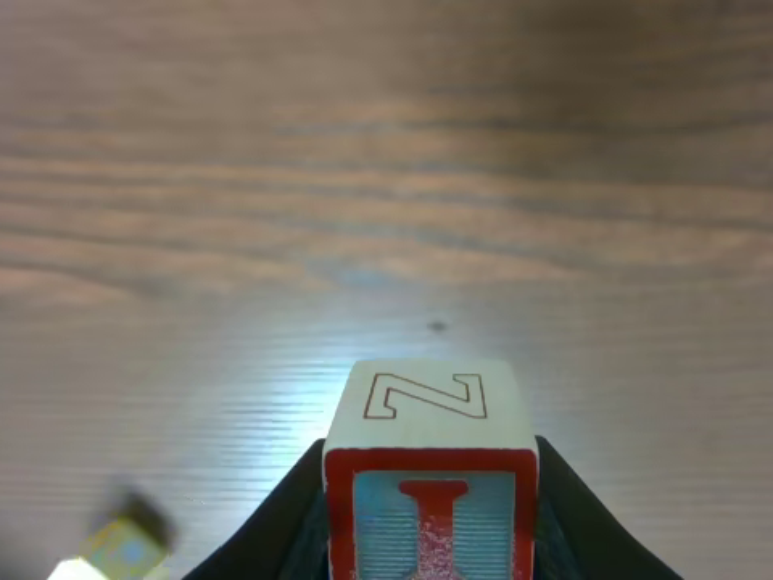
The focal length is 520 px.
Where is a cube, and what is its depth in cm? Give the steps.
Location: (432, 448)
Opposite edges: (322, 469), (538, 469)
Apparent size = 538 - 322 = 216 px
Physical size: about 3.0 cm
Distance = focal length * physical size / apparent size = 520 * 3.0 / 216 = 7.2 cm
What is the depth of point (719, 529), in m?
0.21
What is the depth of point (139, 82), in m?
0.21
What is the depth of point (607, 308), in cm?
20.0
